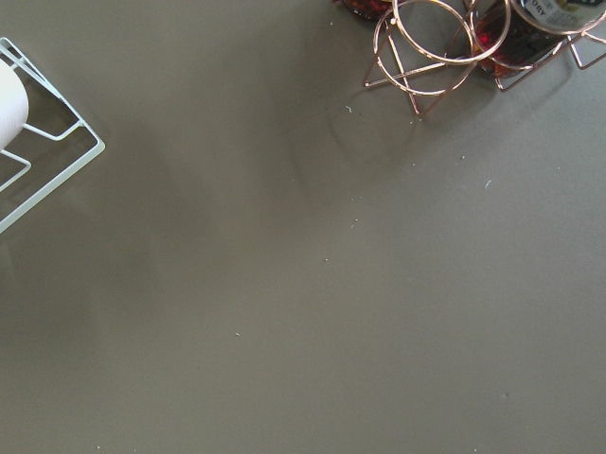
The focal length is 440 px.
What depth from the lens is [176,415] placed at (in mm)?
385

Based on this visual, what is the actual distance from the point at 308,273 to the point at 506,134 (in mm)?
240

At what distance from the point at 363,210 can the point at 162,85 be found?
0.729 feet

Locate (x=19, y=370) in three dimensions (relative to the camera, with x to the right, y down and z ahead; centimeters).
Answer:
(-24.6, 12.2, 37.9)

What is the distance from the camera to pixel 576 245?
1.406 ft

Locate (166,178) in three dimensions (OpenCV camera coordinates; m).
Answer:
(-0.126, -0.047, 0.405)

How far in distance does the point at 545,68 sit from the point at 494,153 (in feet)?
0.355

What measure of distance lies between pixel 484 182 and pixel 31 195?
0.421 m

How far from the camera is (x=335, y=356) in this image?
0.399m

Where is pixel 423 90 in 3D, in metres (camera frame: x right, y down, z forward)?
(0.119, -0.138, 0.436)

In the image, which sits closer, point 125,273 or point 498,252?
point 125,273

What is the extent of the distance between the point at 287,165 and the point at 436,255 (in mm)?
164

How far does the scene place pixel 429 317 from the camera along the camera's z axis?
0.410 metres

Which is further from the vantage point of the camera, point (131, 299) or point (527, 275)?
point (527, 275)

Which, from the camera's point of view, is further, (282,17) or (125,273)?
(282,17)

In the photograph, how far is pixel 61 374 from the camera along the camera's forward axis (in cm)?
38.2

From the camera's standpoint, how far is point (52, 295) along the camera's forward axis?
0.388 metres

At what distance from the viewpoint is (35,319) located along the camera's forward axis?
0.385 m

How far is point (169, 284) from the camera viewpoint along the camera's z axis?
396 mm

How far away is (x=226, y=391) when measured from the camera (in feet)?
1.279

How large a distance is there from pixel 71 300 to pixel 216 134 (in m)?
0.197
